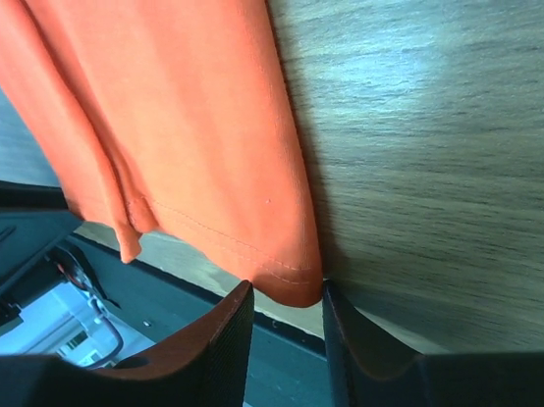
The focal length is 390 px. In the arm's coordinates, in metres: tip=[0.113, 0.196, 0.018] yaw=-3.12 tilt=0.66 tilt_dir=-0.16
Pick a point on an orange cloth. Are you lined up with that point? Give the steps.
Orange cloth: pixel (152, 102)
Where the gripper would land if it went straight down: (286, 288)
Error right in the image ≈ -0.062 m
Error up in the image ≈ 0.057 m
Image right, in the arm's axes = (cos(yaw), sin(yaw)) = (cos(-3.12), sin(-3.12)) = (-1.000, -0.022)
Image up, in the arm's axes = (-sin(yaw), cos(yaw)) = (0.022, -1.000)
Move = error right × image right + error up × image up = -0.062 × (-1.000, -0.022) + 0.057 × (0.022, -1.000) = (0.063, -0.056) m
Goal = tip + move = (0.113, 0.196) + (0.063, -0.056) = (0.176, 0.140) m
Length of the move = √(0.063² + (-0.056)²) = 0.084 m
Lined up (within 0.02 m)? 0.084 ≥ 0.02, so no
